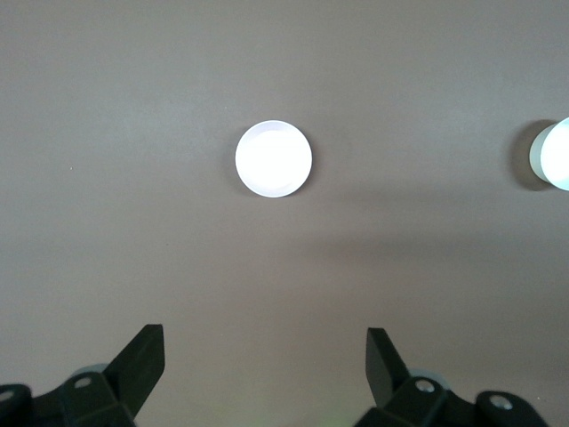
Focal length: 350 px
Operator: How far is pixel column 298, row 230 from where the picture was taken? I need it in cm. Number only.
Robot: 60.8
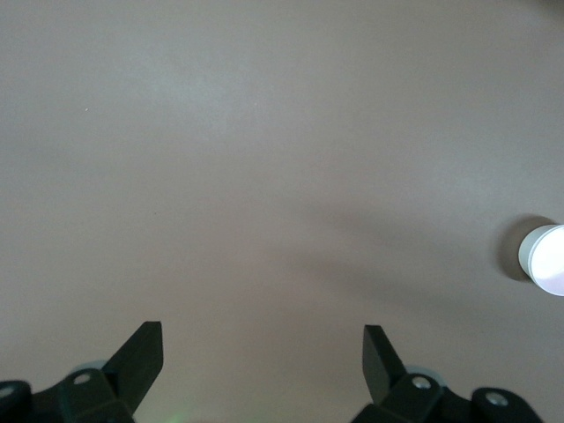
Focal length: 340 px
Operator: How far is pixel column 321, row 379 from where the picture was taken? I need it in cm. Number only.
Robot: 64.8
